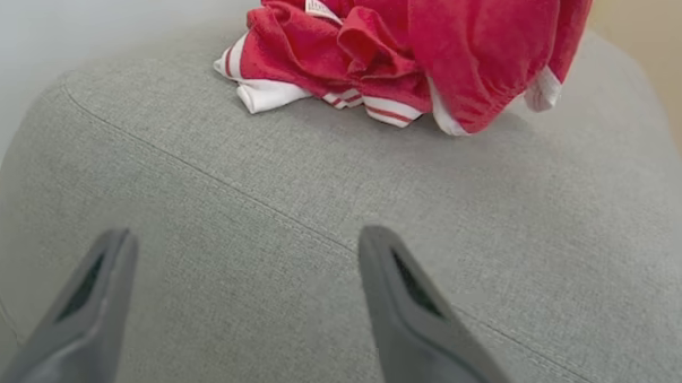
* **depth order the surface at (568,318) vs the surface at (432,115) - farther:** surface at (432,115)
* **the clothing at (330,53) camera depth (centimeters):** 39.6
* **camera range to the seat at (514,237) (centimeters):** 36.4
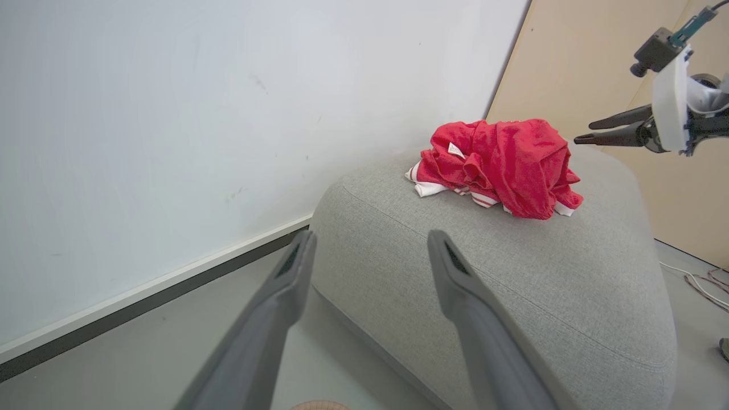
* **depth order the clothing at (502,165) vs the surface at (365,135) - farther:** surface at (365,135)
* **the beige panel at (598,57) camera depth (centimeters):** 112.8
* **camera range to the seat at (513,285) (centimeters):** 34.1
